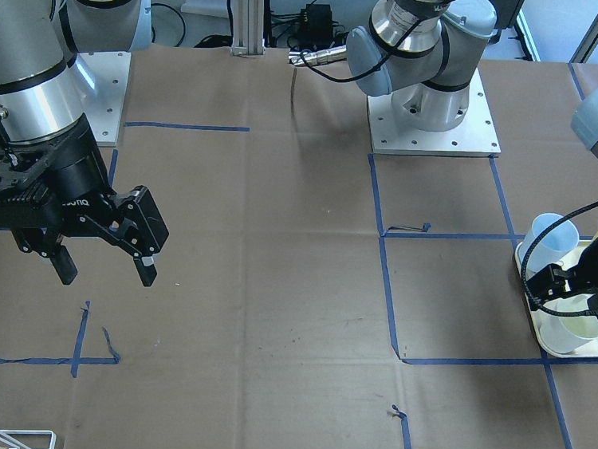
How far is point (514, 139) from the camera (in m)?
1.110
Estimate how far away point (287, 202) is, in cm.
100.8
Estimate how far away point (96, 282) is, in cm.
90.8
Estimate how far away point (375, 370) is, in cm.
85.7
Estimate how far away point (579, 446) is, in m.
0.812
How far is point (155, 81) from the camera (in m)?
1.145
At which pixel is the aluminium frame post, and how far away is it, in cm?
(248, 2), 109.1 cm
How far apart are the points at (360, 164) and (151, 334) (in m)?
0.500
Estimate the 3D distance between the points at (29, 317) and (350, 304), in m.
0.508
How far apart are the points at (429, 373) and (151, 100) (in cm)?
75.2
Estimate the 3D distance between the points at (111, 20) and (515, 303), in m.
0.818
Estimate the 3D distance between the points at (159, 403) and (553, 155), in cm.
87.9
